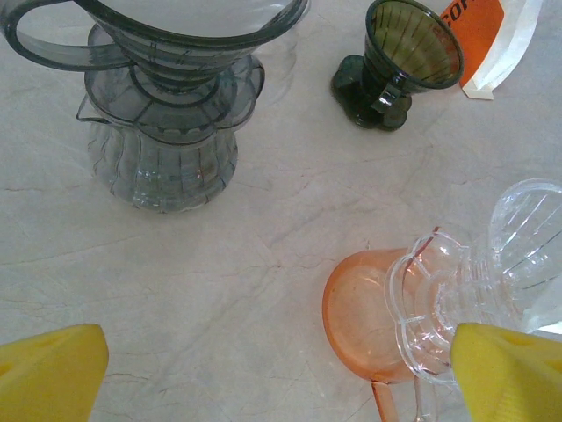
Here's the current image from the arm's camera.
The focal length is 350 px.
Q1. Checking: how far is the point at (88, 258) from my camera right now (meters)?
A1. Maybe 0.239 m.

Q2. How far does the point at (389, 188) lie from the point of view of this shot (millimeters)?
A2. The point at (389, 188) sits about 348 mm away.

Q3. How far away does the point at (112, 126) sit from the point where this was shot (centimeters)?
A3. 18.8 cm from the camera.

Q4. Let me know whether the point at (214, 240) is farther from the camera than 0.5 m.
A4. nope

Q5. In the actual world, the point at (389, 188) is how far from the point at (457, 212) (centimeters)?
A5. Around 8.5 cm.

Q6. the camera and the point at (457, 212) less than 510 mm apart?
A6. yep

